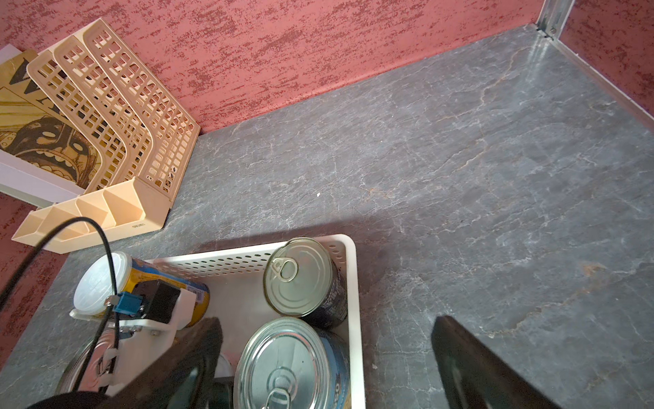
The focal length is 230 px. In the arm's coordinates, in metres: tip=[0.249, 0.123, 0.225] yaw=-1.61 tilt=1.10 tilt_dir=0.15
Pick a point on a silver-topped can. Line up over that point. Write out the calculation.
Silver-topped can: pixel (305, 290)
Where the gripper would land: (387, 357)
Gap right in the picture ≈ -0.058 m
Gap up in the picture ≈ 0.046 m
Picture right, in the arm's axes = (cos(yaw), sin(yaw)) = (cos(-1.61), sin(-1.61)) = (-0.039, -0.999)
Picture up, in the arm's axes = (-sin(yaw), cos(yaw)) = (0.999, -0.039)
Move = gap right * picture right + gap up * picture up = -0.058 * (-0.039, -0.999) + 0.046 * (0.999, -0.039) = (0.048, 0.056) m
New position = tip + move = (0.249, 0.123) + (0.048, 0.056) = (0.297, 0.179) m
Distance to move = sqrt(0.048^2 + 0.056^2) = 0.074 m
Lined up to begin with (within 0.02 m)? 0.074 >= 0.02, so no
